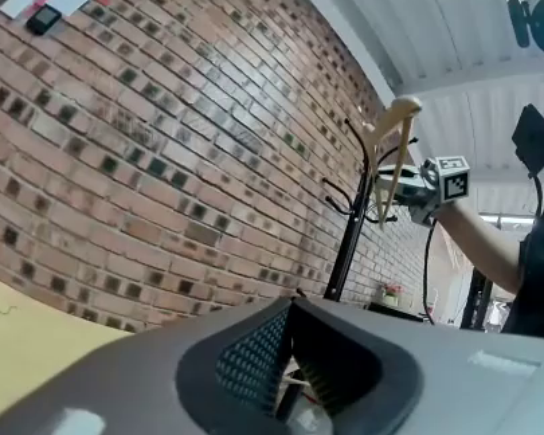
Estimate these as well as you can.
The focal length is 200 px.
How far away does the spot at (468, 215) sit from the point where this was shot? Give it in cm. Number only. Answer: 31.9
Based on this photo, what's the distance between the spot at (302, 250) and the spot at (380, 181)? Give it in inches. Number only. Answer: 23.2
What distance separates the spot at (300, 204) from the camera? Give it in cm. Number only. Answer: 88.6
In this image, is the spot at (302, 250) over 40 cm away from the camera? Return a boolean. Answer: true
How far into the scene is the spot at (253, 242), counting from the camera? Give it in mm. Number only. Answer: 767
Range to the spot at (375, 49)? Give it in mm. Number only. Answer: 1268
